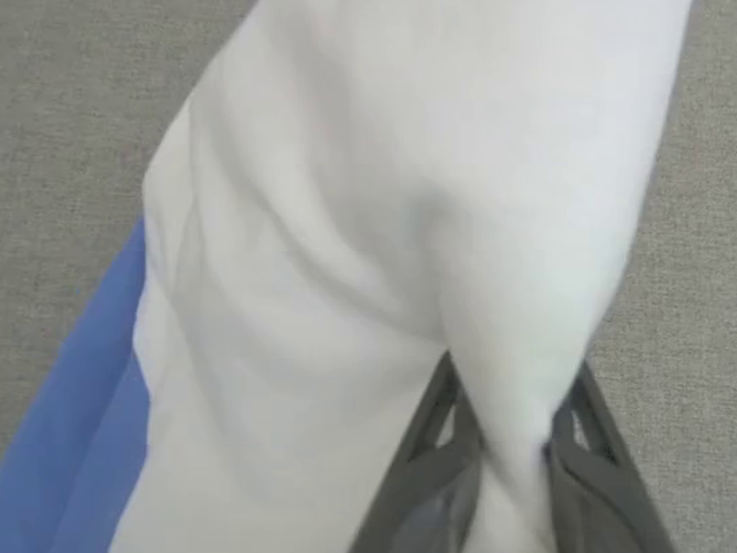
Q1. I'm trying to figure out if the point at 663,336 or the point at 289,498 is closer to the camera. Which?
A1. the point at 289,498

Q2. the point at 43,208 further than 94 mm from cam
Answer yes or no.
A2. yes

Q3. is the camera less than 400 mm away from the point at 18,340
Answer yes or no.
A3. yes

Q4. Which is closest to the camera between the point at 117,202 and the point at 704,438?
A4. the point at 704,438

Q5. What distance separates the point at 191,436 from the camera? Roughly is fine.
A5. 131 mm

Q6. Give me the direct distance from the point at 289,498 to the point at 191,436. Roughly is fine.
A6. 27 mm

Q7. Distance of the point at 704,438 relative to the point at 117,202? Roughly is fine.
A7. 200 mm

